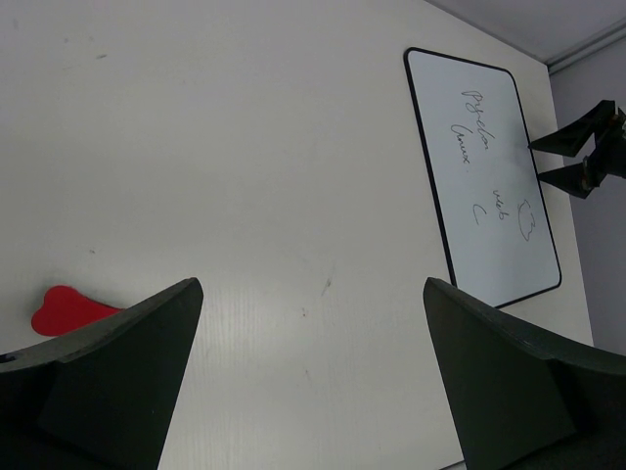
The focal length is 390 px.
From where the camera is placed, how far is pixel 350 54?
521 mm

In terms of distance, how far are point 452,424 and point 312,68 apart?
486 mm

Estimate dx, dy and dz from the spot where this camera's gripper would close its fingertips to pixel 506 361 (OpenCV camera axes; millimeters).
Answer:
(45, 10, -63)

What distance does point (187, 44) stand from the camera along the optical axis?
403mm

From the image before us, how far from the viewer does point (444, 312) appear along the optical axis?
12.7 cm

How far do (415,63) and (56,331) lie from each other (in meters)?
0.574

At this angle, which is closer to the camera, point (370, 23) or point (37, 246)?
point (37, 246)

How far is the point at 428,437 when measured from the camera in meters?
0.465

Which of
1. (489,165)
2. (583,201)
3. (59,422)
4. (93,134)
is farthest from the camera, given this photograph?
(583,201)

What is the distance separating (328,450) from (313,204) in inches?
10.44

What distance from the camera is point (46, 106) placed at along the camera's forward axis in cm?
32.6

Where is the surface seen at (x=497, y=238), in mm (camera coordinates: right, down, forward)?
(291, -4, 611)

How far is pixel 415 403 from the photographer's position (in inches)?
18.20

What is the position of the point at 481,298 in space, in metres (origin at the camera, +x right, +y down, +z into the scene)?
(0.245, 0.084, 0.563)

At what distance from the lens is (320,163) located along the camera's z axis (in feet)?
1.510

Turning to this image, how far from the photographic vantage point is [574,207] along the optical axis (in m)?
0.813

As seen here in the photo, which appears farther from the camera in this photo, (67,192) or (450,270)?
(450,270)

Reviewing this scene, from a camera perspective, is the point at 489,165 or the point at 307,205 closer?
the point at 307,205

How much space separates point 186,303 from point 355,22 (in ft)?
1.739

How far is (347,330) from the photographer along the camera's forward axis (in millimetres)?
433

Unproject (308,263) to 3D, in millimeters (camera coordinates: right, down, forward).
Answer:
(-8, 25, 425)

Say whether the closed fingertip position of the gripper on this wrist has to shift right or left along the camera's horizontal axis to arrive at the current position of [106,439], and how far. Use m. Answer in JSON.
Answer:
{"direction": "left", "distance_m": 0.045}

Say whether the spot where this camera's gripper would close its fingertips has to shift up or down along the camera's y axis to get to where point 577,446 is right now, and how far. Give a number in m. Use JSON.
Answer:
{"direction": "down", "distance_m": 0.018}

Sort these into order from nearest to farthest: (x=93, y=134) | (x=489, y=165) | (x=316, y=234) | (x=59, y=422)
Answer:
1. (x=59, y=422)
2. (x=93, y=134)
3. (x=316, y=234)
4. (x=489, y=165)

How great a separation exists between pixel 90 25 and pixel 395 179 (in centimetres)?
37.7

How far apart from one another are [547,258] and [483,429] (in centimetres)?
68.8

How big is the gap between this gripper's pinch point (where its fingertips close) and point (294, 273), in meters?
0.267
